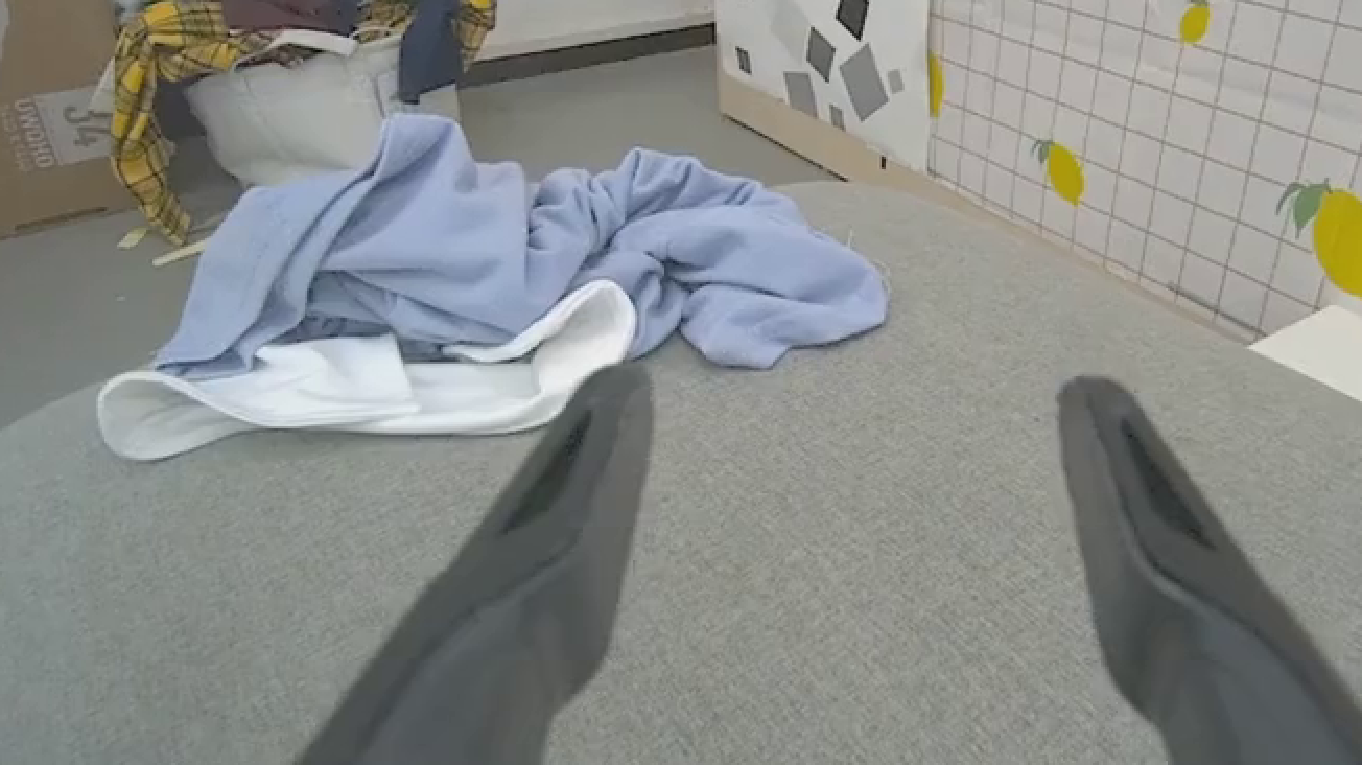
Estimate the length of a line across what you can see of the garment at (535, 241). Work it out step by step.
Physical span ≈ 25.7 cm
Edges: (208, 247), (826, 237)
Apparent span = √((826 - 208)² + (247 - 237)²) = 618 px
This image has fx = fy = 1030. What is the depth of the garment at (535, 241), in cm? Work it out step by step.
Distance = focal length · physical span / apparent span = 1030 · 25.7 / 618 = 42.8 cm
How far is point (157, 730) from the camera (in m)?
0.29
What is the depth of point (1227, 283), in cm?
104.2
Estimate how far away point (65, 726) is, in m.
0.30
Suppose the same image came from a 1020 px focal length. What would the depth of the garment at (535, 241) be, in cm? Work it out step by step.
Distance = focal length · physical span / apparent span = 1020 · 25.7 / 618 = 42.4 cm
